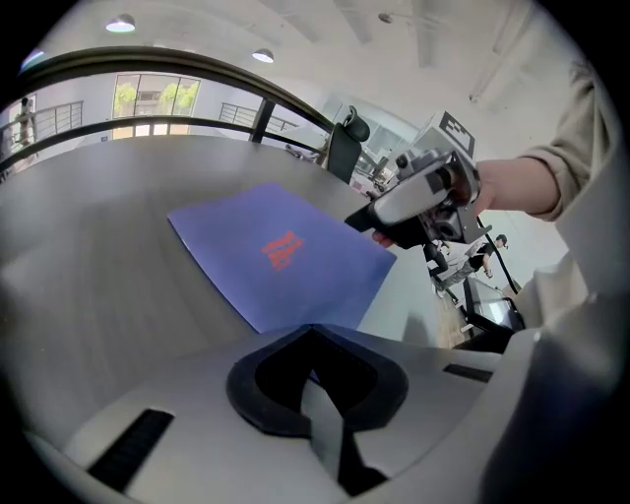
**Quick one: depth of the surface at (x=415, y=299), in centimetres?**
23.2 centimetres

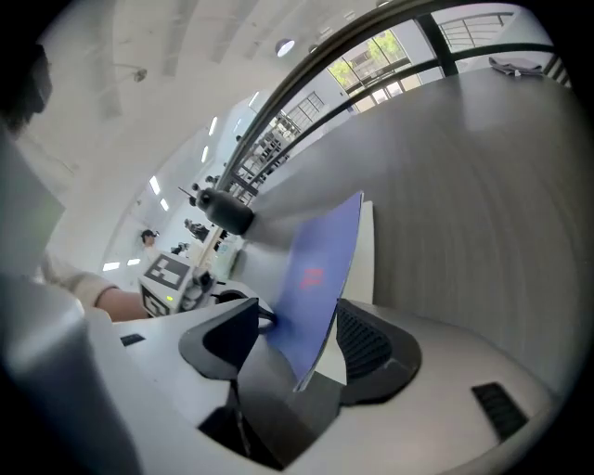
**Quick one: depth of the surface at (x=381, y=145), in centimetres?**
21.7 centimetres

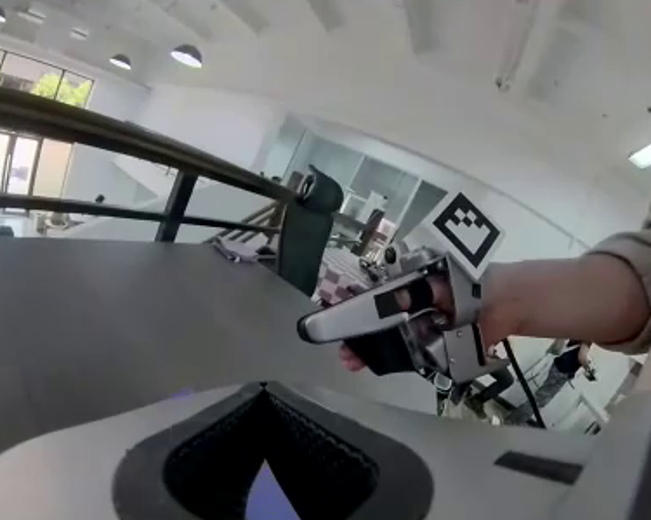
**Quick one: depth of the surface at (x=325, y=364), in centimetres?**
51.8 centimetres

